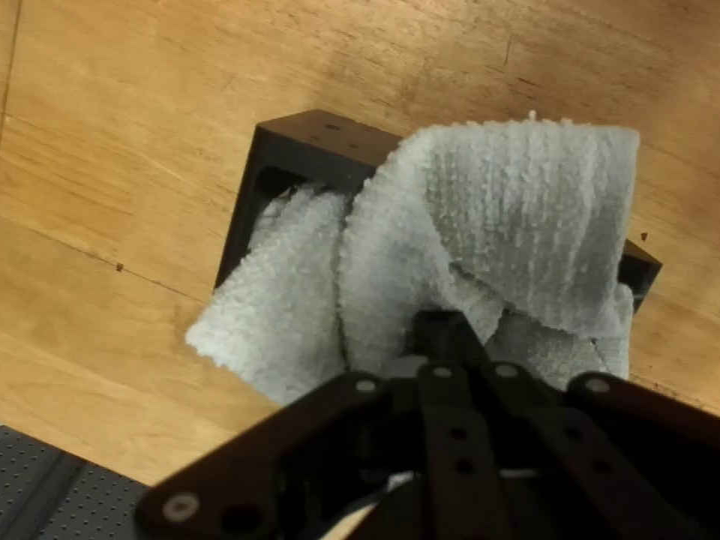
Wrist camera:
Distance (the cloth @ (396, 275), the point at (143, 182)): 21 centimetres
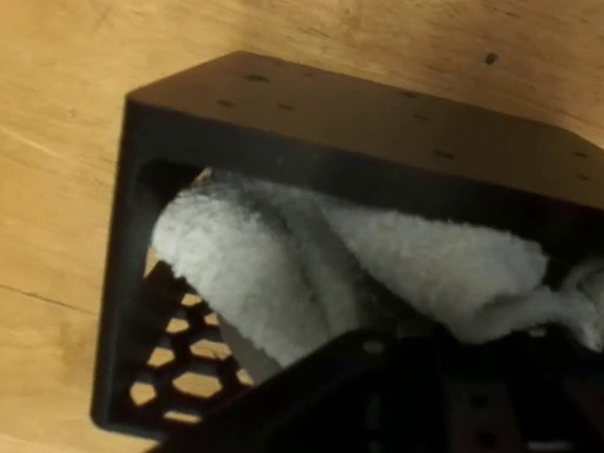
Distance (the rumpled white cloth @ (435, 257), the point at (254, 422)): 5 centimetres
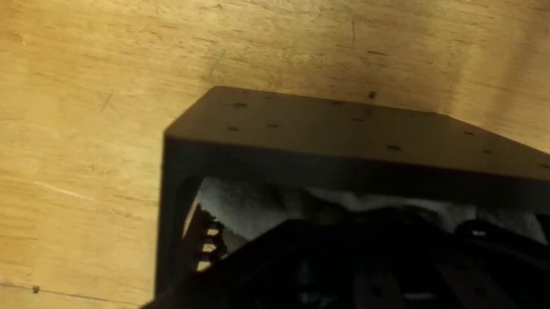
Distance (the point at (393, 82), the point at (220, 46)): 10 centimetres
